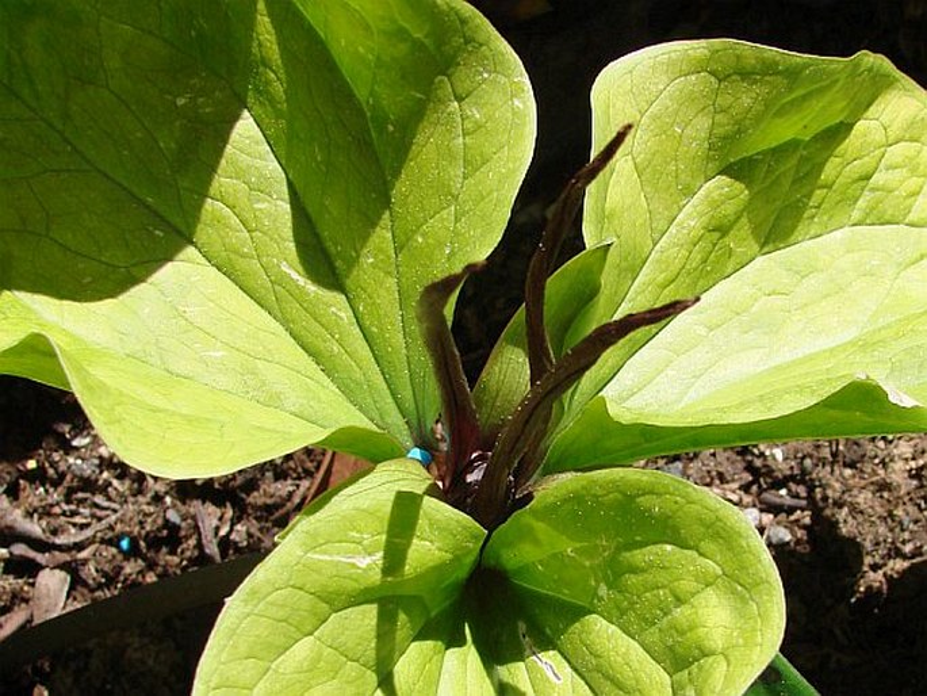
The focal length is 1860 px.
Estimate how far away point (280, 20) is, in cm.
34.4
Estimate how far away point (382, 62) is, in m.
0.35
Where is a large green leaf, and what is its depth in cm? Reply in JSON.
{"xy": [356, 599], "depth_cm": 31.8}
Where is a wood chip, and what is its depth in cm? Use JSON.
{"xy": [206, 531], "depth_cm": 45.7}
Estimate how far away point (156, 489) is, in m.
0.46
